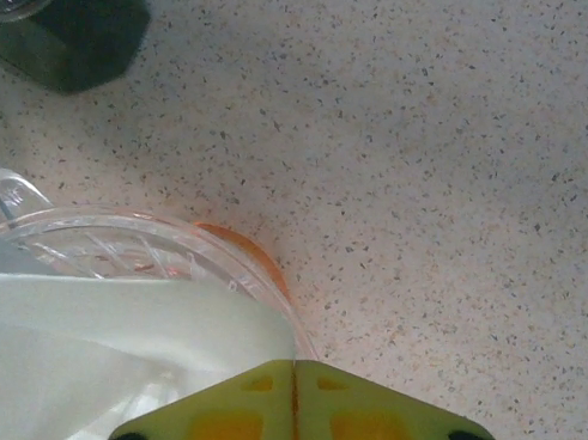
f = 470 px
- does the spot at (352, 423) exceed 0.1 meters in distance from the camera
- No
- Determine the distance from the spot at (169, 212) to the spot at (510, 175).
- Around 0.199 meters
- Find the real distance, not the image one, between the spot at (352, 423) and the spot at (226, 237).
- Around 0.201 meters
